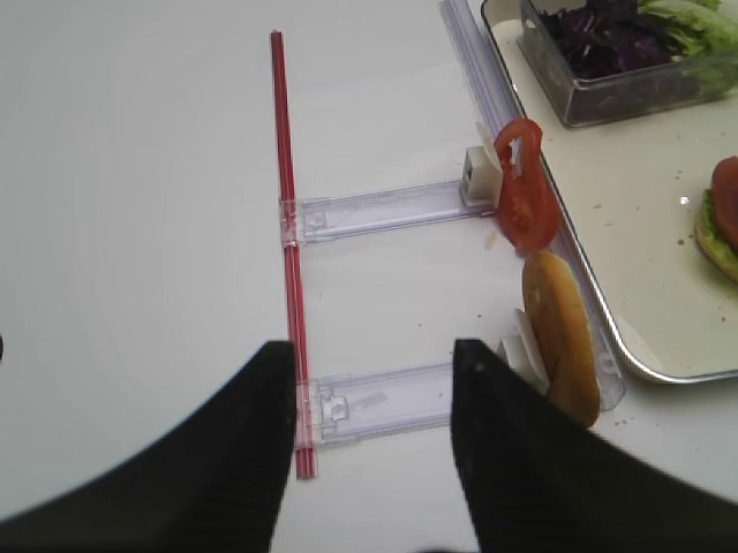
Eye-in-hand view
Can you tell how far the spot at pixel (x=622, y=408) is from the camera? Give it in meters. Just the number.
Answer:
0.313
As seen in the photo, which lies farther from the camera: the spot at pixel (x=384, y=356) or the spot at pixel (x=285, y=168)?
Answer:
spot at pixel (x=285, y=168)
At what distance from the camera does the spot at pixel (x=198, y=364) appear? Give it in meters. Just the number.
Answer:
0.340
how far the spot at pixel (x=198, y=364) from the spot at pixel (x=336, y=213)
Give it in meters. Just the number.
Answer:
0.136
